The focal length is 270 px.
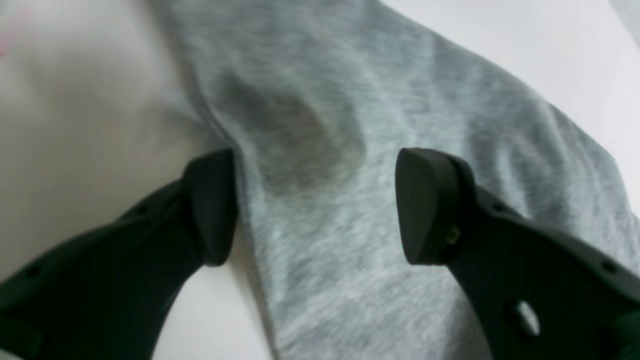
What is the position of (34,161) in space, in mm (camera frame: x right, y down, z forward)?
(-105, -8, 96)

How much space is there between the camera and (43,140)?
9.8 cm

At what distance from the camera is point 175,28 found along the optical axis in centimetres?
12.3

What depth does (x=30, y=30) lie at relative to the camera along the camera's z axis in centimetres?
10.1

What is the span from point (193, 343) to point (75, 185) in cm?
7.6

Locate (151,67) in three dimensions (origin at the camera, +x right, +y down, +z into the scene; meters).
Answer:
(-0.076, -0.050, 0.118)

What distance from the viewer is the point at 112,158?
4.17 inches

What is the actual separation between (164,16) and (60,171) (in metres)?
0.079

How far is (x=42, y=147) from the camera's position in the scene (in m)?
0.098

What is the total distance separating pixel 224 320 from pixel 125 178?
71 mm

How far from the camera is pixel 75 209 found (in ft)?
0.327

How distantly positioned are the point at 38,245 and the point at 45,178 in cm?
2.4

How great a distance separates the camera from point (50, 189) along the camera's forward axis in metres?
0.097

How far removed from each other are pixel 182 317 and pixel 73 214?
57 millimetres

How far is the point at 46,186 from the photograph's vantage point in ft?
0.317

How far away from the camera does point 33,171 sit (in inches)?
3.77

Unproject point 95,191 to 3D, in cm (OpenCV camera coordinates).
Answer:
(-8.7, 0.3, 10.2)
